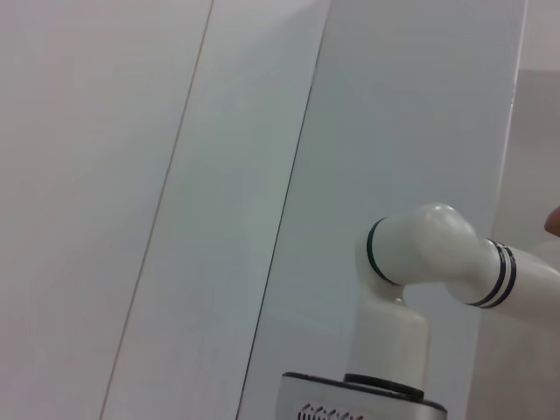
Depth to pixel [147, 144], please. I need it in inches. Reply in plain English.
The camera sees pixel [147, 144] at a depth of 26.7 inches.

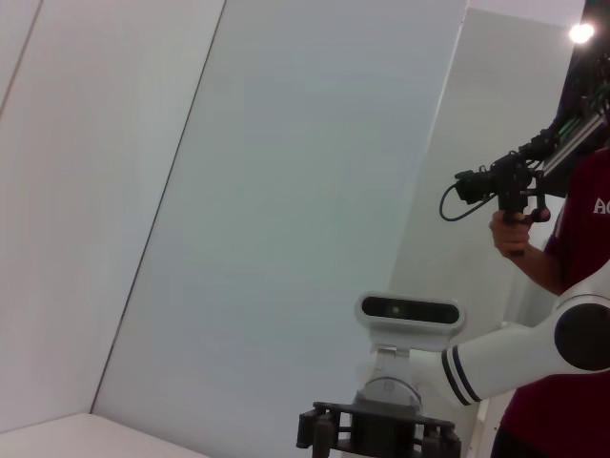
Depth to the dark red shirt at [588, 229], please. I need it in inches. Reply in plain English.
The camera sees the dark red shirt at [588, 229] at a depth of 42.8 inches.

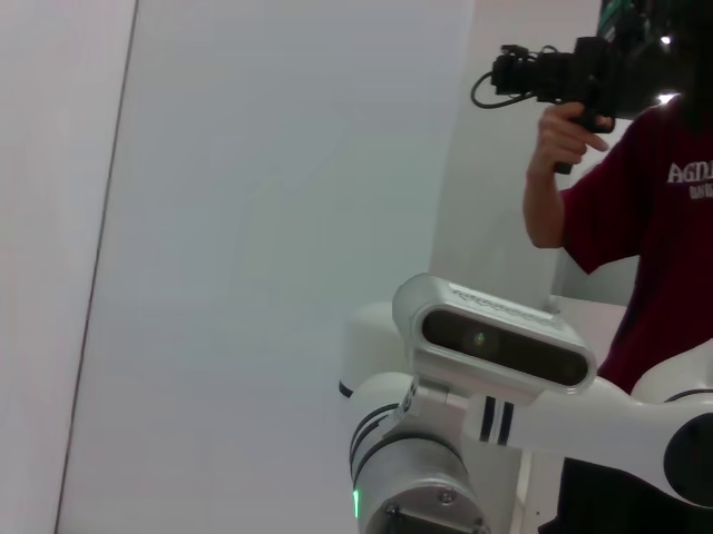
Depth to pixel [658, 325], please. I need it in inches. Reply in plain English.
The camera sees pixel [658, 325] at a depth of 37.4 inches.

